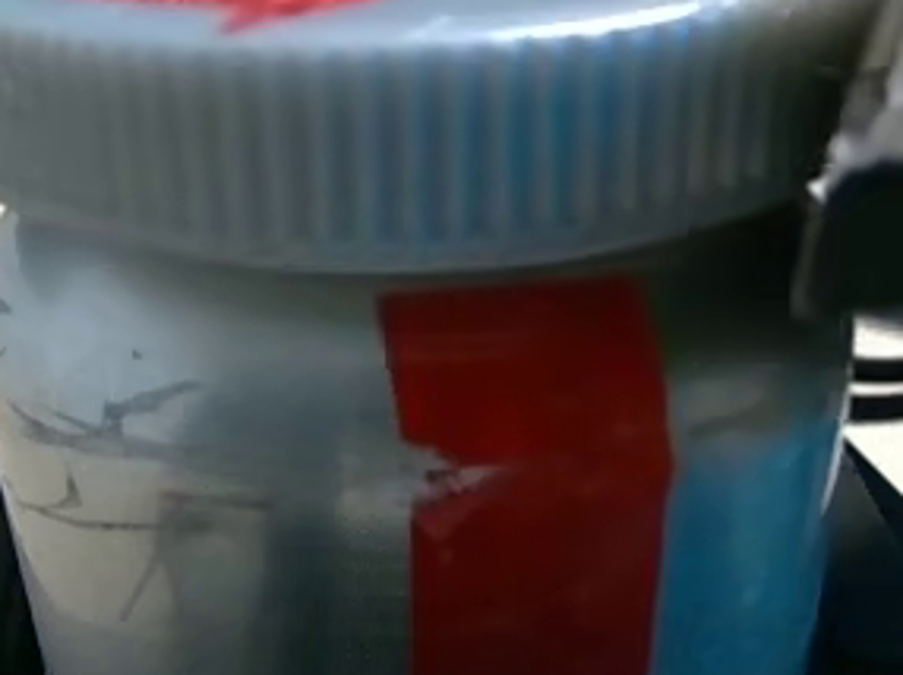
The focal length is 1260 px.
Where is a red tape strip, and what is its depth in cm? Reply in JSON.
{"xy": [525, 383], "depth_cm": 6.5}
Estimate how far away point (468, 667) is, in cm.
7.1
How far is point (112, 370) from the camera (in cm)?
7.0
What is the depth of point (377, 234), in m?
0.061
